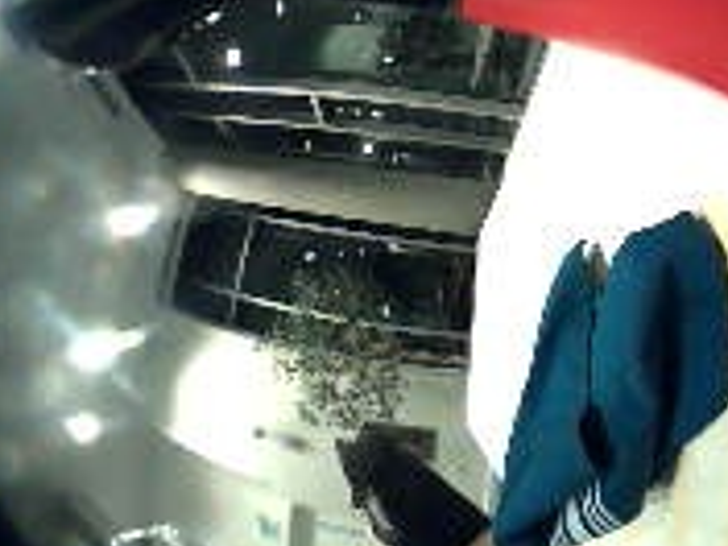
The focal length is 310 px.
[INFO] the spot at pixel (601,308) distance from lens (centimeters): 21.8
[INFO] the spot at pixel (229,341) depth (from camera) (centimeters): 387.4
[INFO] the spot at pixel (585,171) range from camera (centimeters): 37.8
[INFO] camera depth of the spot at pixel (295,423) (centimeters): 341.6
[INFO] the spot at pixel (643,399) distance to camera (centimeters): 16.1
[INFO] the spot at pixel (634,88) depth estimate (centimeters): 22.9
